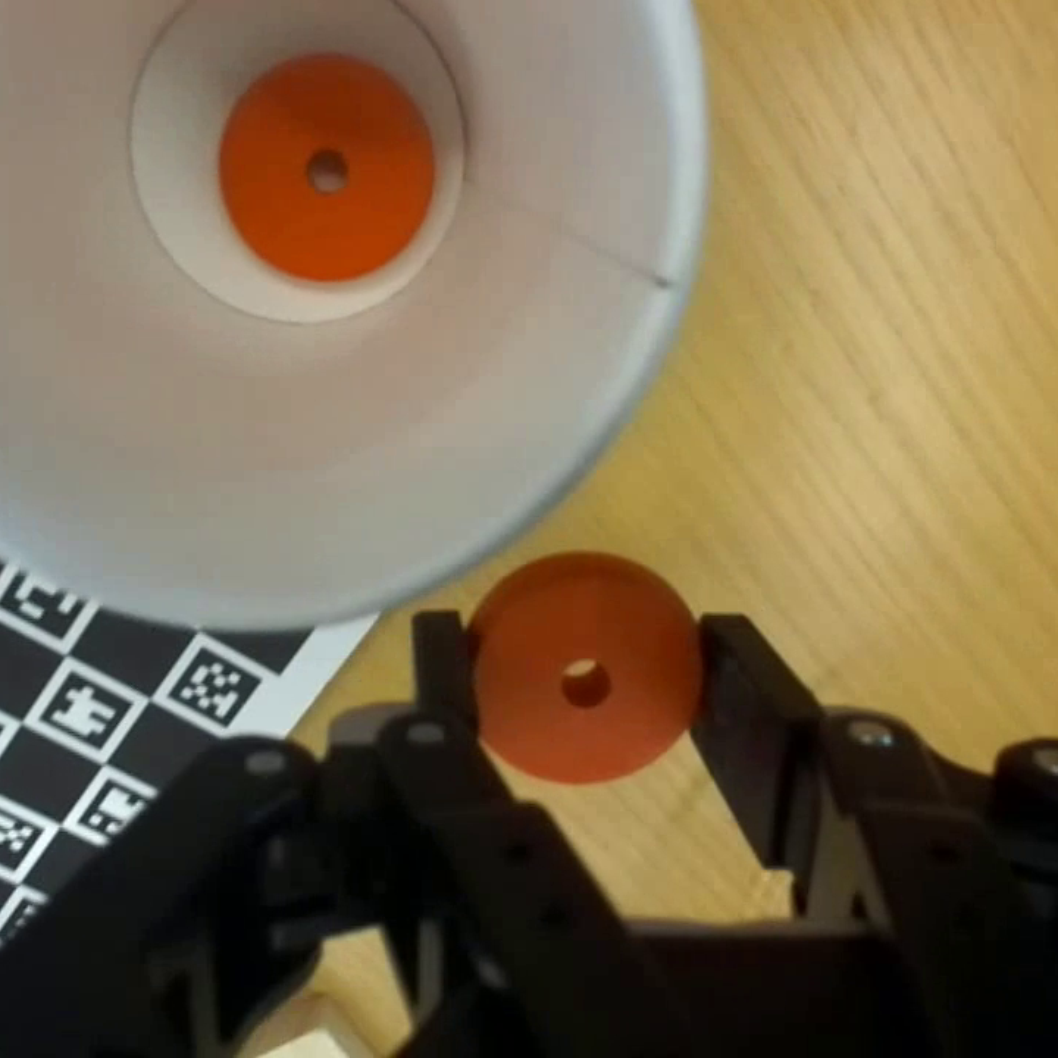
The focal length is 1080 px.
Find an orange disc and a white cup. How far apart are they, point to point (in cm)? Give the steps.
Orange disc: pixel (531, 713), depth: about 16.7 cm
White cup: pixel (5, 441), depth: about 12.2 cm
Gap across the image: about 7.6 cm
Depth gap = 16.7 - 12.2 = 4.5 cm
Distance = sqrt(gap across the image^2 + depth gap^2) = sqrt(7.6^2 + 4.5^2) = 8.8 cm
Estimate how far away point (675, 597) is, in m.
0.166
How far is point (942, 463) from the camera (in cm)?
21.9
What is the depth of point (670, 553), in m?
0.226
